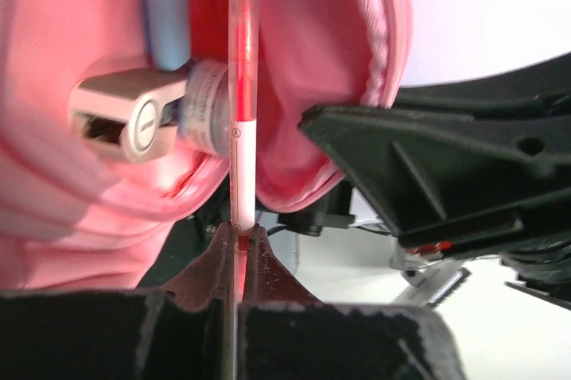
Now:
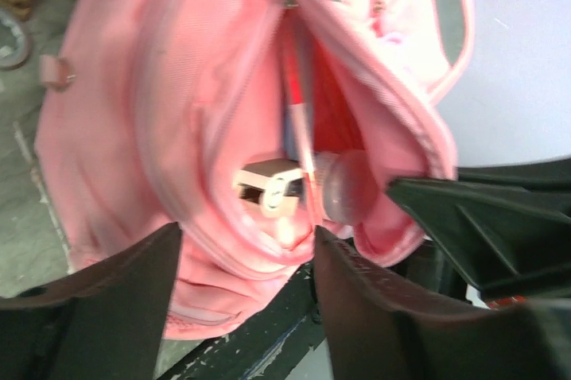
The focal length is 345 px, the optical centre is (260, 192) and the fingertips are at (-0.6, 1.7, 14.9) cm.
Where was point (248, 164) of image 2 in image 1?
[87, 78]
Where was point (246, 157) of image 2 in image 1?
[81, 67]
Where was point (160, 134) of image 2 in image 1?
out of view
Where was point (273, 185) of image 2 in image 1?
[142, 113]
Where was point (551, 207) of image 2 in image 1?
[505, 143]
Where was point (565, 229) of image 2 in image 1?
[512, 166]
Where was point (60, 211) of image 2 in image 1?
out of view
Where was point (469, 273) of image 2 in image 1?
[391, 219]
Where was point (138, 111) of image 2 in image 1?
out of view
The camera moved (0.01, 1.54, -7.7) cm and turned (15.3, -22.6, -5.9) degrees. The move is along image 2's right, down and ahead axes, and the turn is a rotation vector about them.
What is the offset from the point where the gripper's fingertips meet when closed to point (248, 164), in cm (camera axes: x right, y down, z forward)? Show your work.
Match in image 1: (87, 78)
Lens distortion: small
Corrected for the turn = (87, 78) rotated by (-15.3, 22.6, 5.9) degrees = (247, 173)
Shift in y = 173 − 164 = 9 px, too small to triangulate
Depth by eye ≈ 23.5 cm
Right of the camera = (x − centre x) × depth / focal length = (248 − 260) × 23.5 / 345 = -0.8 cm
Down from the camera = (y − centre y) × depth / focal length = (164 − 192) × 23.5 / 345 = -1.9 cm
From the fingertips = (right, down, depth) − fingertips = (-0.8, -1.9, 23.5) − (-0.6, 1.7, 14.9) = (-0.2, -3.6, 8.6) cm
Between the fingers? no
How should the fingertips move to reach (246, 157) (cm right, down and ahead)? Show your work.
Match in image 1: (81, 67)
Lens distortion: small
Corrected for the turn = (81, 67) rotated by (-15.3, 22.6, 5.9) degrees = (243, 164)
Shift in y = 164 − 157 = 7 px, too small to triangulate
Depth by eye ≈ 23.0 cm
Right of the camera = (x − centre x) × depth / focal length = (246 − 260) × 23.0 / 345 = -0.9 cm
Down from the camera = (y − centre y) × depth / focal length = (157 − 192) × 23.0 / 345 = -2.3 cm
From the fingertips = (right, down, depth) − fingertips = (-0.9, -2.3, 23.0) − (-0.6, 1.7, 14.9) = (-0.3, -4.0, 8.1) cm
Between the fingers? no
